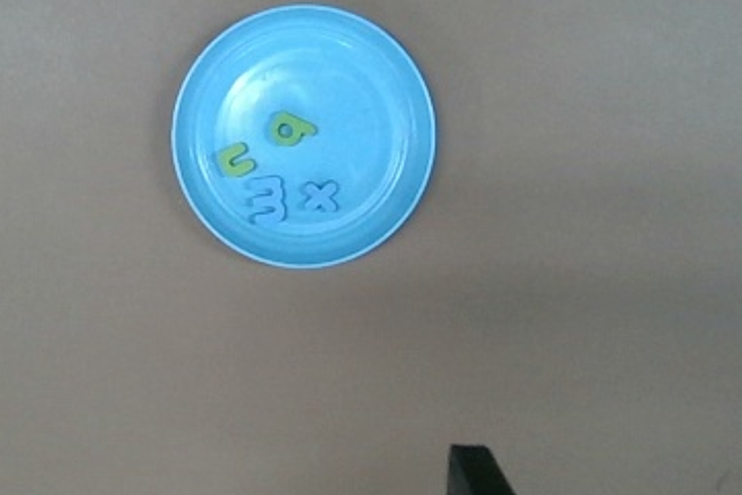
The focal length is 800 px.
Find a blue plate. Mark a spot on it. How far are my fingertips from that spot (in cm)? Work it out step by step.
Where the fingertips would meet: at (211, 490), depth: about 16.4 cm
Blue plate: at (304, 116), depth: about 62.2 cm
Forward = object depth - fingertip depth = 62.2 - 16.4 = 45.8 cm
Right of the fingertips: about 4.3 cm
Down from the fingertips: about -11.8 cm
Total distance = sqrt(forward^2 + right^2 + down^2) = sqrt(45.8^2 + 4.3^2 + (-11.8)^2) = 47.5 cm
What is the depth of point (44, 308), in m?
0.646
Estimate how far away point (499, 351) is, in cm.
64.9
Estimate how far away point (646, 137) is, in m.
0.629
